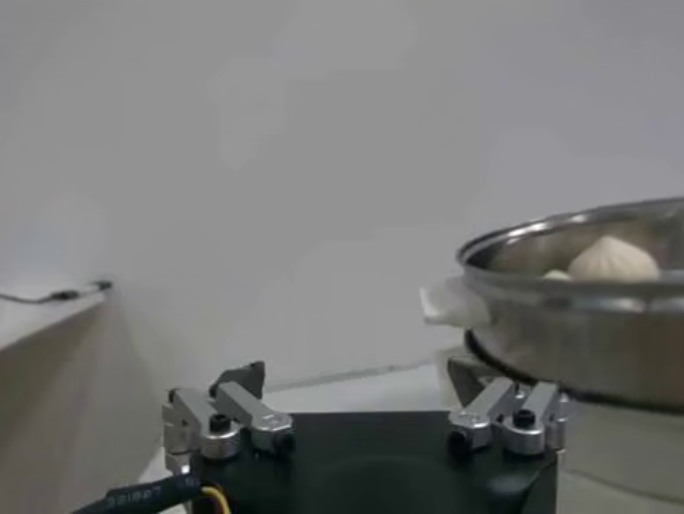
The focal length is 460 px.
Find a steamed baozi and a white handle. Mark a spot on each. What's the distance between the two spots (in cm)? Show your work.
Steamed baozi: pixel (613, 259), depth ≈ 41.0 cm
White handle: pixel (455, 307), depth ≈ 33.1 cm
Offset across the image ≈ 16.8 cm
Depth offset = 41.0 − 33.1 = 7.9 cm
Distance = √(offset across the image² + depth offset²) = √(16.8² + 7.9²) = 18.6 cm
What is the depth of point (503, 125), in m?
0.645
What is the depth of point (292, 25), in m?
0.635
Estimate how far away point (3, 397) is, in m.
0.736
